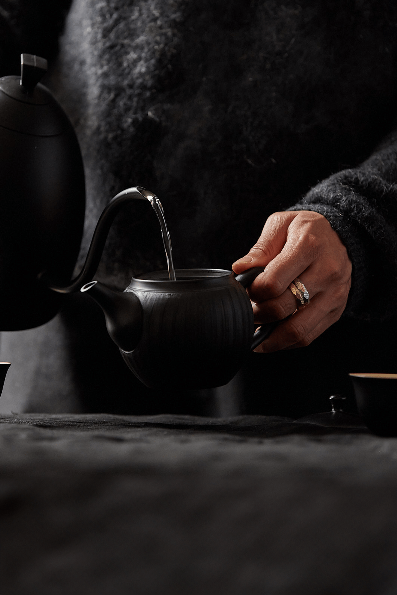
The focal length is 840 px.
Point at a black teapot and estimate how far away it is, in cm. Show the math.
Position in the image: (172, 315)
Edges: (87, 256), (242, 361)
Apparent size = sqrt((242 - 87)**2 + (361 - 256)**2) = 187 px
Physical size ~ 12.8 cm
Depth = focal length * physical size / apparent size = 840 * 12.8 / 187 = 57.5 cm
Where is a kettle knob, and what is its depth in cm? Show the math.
Position in the image: (31, 71)
Edges: (27, 93), (34, 56)
Apparent size = sqrt((34 - 27)**2 + (93 - 56)**2) = 38 px
Physical size ~ 3.1 cm
Depth = focal length * physical size / apparent size = 840 * 3.1 / 38 = 68.5 cm
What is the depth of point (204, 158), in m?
0.818
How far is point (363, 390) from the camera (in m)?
0.519
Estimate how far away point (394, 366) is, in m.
0.829
